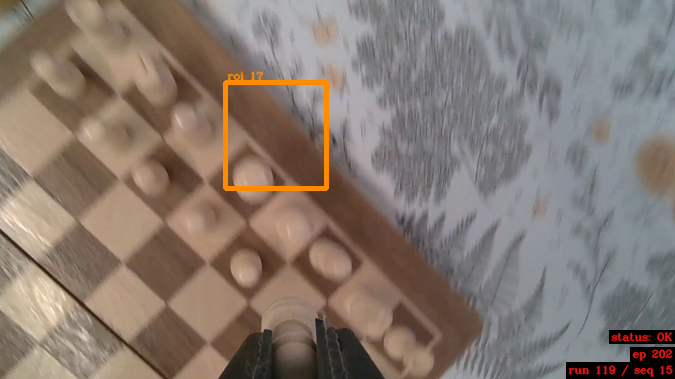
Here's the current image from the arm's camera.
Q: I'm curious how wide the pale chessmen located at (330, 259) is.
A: 1.7 centimeters
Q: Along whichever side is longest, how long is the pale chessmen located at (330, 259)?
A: 2.6 centimeters
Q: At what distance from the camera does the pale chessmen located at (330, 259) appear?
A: 21.0 centimeters
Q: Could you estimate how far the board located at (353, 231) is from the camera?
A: 22.0 centimeters
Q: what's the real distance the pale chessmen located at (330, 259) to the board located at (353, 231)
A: 2.2 centimeters
